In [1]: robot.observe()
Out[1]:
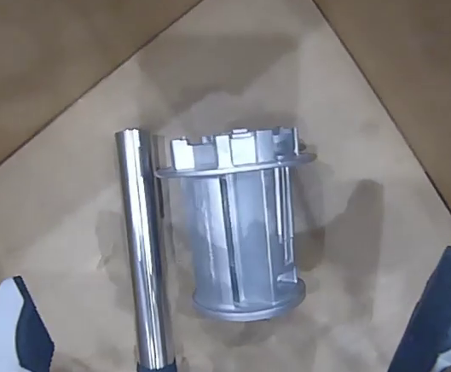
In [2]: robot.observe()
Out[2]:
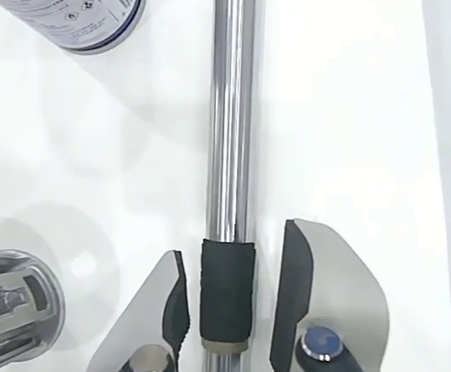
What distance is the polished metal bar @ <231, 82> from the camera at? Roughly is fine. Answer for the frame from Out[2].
~14cm
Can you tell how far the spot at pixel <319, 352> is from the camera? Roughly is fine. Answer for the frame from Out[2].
~8cm
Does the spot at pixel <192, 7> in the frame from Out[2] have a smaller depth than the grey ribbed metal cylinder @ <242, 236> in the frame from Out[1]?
no
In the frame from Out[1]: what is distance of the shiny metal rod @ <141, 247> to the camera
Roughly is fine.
~18cm
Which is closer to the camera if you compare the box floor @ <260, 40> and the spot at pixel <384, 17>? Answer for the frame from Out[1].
the spot at pixel <384, 17>
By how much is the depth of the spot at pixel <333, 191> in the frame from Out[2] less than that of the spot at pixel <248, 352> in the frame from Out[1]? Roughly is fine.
5cm
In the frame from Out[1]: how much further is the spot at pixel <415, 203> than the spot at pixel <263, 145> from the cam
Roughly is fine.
~5cm
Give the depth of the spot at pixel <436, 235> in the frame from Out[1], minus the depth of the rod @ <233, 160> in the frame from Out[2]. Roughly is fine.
4cm
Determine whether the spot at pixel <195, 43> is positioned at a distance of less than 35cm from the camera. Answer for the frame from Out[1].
yes
